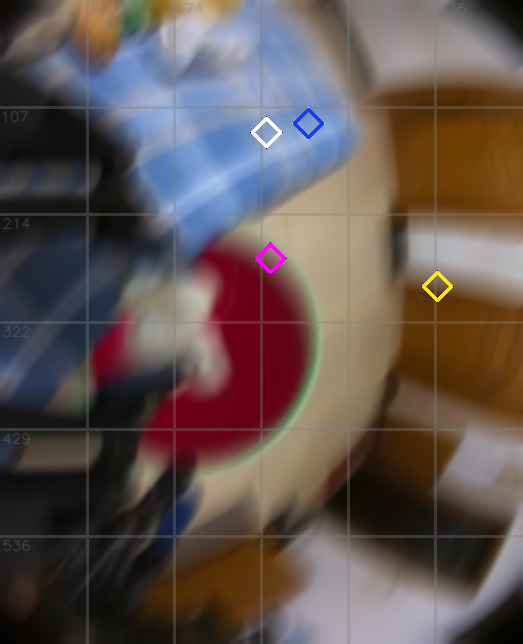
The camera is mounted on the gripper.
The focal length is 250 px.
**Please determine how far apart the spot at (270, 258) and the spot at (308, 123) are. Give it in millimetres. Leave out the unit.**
153

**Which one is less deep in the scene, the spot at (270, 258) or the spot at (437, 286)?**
spot at (270, 258)

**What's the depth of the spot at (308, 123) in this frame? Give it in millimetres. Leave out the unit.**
191

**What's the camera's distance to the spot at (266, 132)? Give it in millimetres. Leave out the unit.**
167

